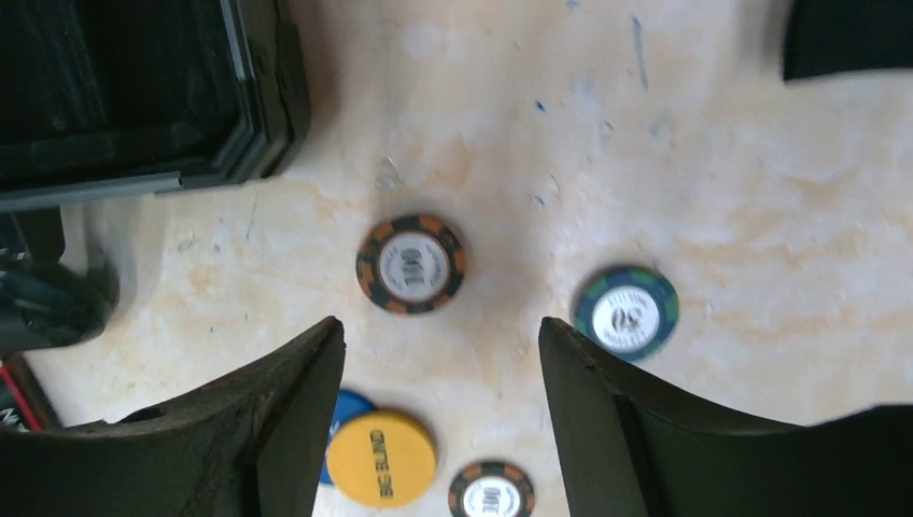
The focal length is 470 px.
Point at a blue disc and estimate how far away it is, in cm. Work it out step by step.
Position in the image: (626, 312)
Endpoints: (588, 285), (670, 334)
Span in the image = sqrt((670 - 588)**2 + (334 - 285)**2) = 96 px
Real span ~ 4.0 cm
Distance = focal length * real span / span in the image = 470 * 4.0 / 96 = 19.6 cm
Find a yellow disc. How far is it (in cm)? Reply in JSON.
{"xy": [381, 457], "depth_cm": 20.1}
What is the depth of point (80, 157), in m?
0.136
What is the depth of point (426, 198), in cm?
18.0
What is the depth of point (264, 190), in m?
0.180
